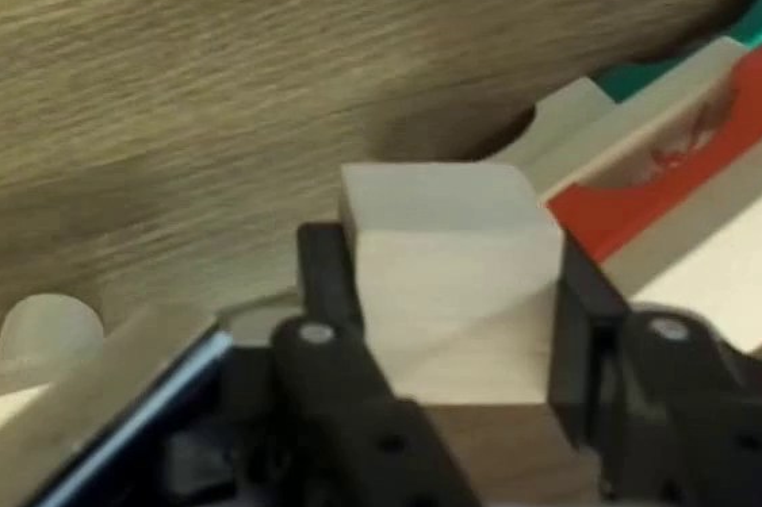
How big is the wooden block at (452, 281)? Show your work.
Actual size: about 3.9 cm
Edges: (452, 164), (452, 402)
Size in the image = 402 - 164 = 238 px
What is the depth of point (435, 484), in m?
0.091
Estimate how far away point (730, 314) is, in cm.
19.2
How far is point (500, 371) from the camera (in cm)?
14.7
